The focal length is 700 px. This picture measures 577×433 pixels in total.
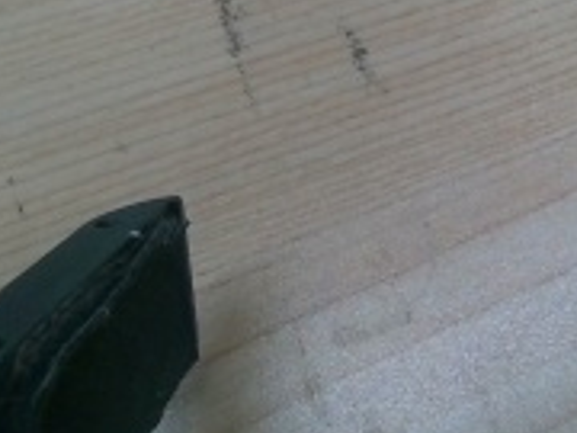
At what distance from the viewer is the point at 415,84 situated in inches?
4.87

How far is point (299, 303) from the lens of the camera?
0.368 feet

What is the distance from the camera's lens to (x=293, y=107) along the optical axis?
12.7 cm

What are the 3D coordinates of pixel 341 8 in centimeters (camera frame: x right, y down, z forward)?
(1.0, -4.0, 13.4)

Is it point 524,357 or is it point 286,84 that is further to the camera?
point 286,84

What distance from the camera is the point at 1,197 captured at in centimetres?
13.1

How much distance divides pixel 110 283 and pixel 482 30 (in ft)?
0.275

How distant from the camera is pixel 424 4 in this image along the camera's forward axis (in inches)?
5.13

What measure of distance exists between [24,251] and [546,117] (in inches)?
3.59

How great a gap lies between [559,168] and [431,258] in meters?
0.027

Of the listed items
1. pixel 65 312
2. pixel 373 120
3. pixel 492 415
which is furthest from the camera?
pixel 373 120

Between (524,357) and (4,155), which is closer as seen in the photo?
(524,357)

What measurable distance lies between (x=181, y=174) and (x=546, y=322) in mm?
66

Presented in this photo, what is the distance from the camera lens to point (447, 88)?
122mm

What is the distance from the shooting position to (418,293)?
109 mm

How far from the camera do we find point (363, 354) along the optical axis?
0.350ft

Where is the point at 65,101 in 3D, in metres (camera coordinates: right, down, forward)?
(-0.040, -0.021, 0.137)

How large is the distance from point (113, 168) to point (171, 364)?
4.8 cm

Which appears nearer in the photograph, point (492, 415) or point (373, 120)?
point (492, 415)

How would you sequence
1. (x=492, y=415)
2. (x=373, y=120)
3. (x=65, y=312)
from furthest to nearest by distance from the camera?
(x=373, y=120) → (x=492, y=415) → (x=65, y=312)

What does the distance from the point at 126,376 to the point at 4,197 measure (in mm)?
63

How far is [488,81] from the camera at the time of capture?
4.76 inches

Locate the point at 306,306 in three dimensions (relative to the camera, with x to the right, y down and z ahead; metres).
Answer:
(0.003, 0.014, 0.112)
